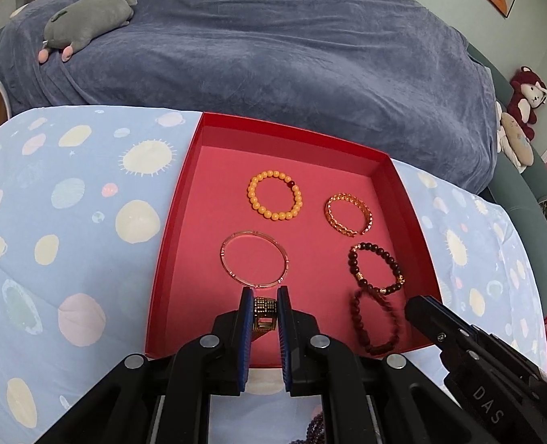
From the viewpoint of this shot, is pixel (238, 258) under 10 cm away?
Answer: nope
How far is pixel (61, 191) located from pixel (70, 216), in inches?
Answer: 1.7 in
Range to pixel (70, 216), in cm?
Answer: 19.1 cm
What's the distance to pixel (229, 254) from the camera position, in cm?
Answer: 21.6 cm
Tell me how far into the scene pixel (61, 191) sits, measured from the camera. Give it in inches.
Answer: 7.9 in
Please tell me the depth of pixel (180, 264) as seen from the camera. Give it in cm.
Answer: 19.8 cm
